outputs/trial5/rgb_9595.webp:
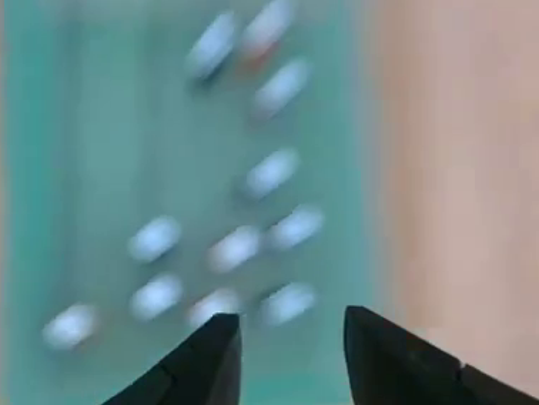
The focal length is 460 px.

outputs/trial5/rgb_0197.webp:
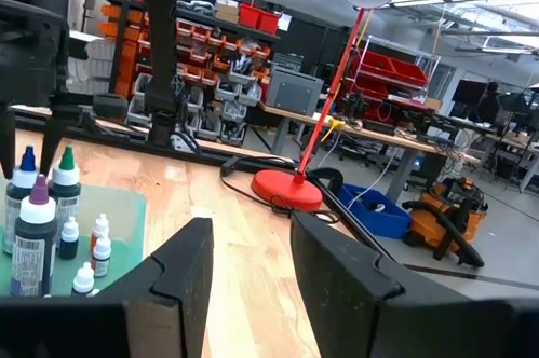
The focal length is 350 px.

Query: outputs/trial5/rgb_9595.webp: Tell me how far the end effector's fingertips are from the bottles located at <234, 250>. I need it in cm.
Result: About 14.0 cm.
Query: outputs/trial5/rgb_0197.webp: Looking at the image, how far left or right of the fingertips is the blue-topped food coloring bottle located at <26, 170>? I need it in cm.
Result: 20.1 cm to the left to line up with the blue-topped food coloring bottle located at <26, 170>.
